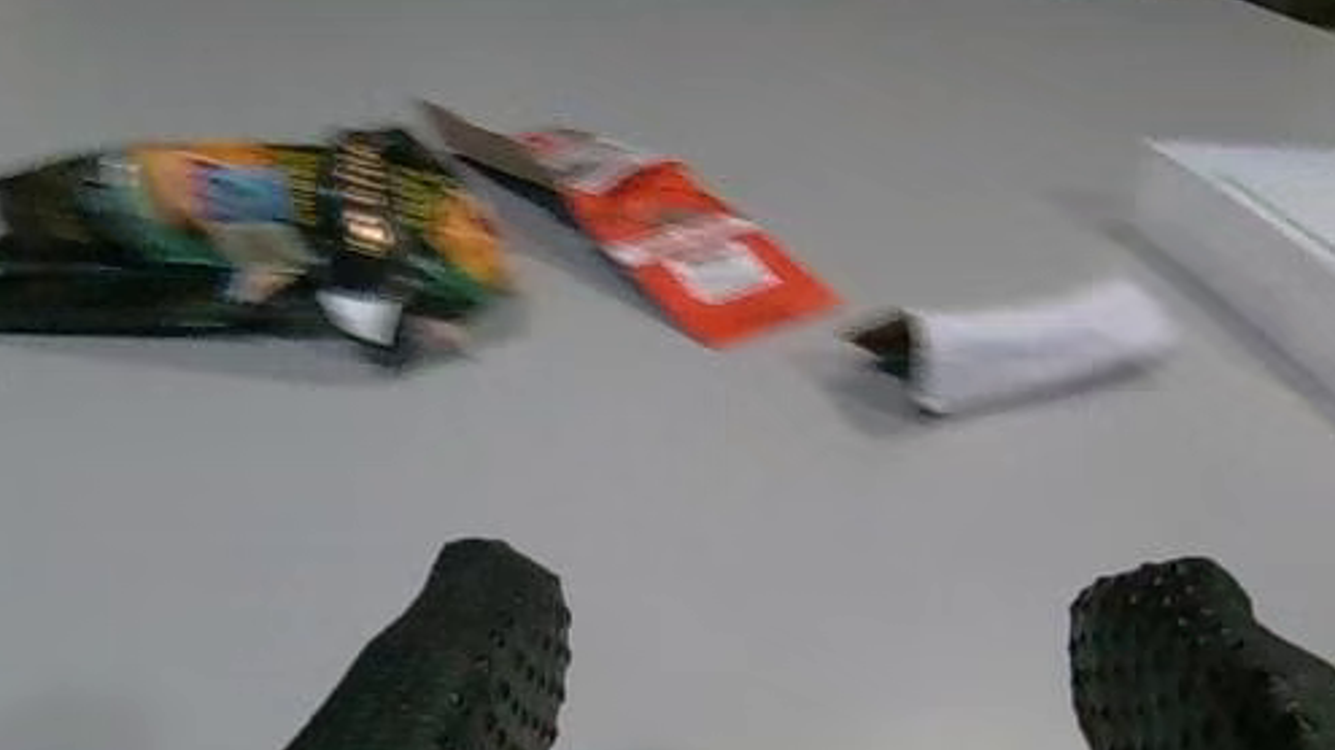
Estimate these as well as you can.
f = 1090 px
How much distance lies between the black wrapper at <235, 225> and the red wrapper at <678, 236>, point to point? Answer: Roughly 12.1 centimeters.
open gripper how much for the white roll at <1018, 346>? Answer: Roughly 2.4 centimeters.
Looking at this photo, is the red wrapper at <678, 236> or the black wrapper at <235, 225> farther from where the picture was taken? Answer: The red wrapper.
